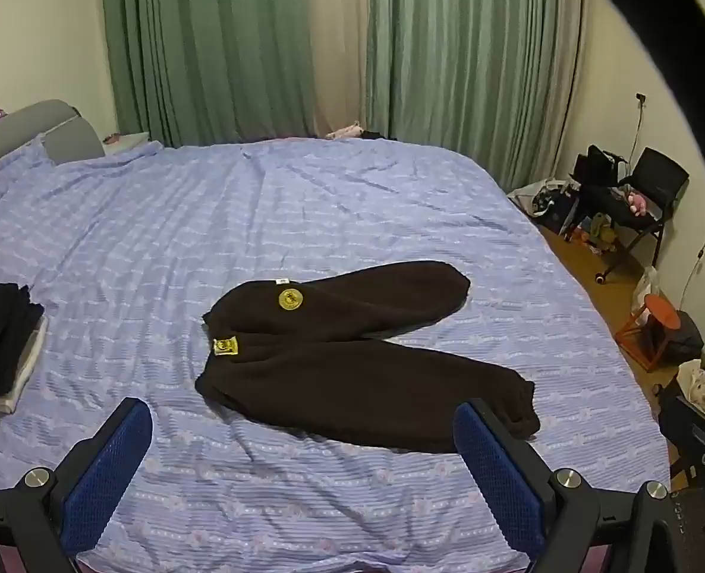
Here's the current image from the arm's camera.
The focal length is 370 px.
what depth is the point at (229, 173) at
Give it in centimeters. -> 121.5 cm or so.
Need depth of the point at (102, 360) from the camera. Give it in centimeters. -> Around 54.9 cm.
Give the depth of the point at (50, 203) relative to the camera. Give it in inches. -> It's about 33.2 in away.
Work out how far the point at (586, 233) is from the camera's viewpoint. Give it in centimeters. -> I'd estimate 224.2 cm.
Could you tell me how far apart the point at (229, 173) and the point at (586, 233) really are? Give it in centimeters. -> 238.5 cm
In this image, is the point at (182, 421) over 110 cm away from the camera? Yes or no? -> No.
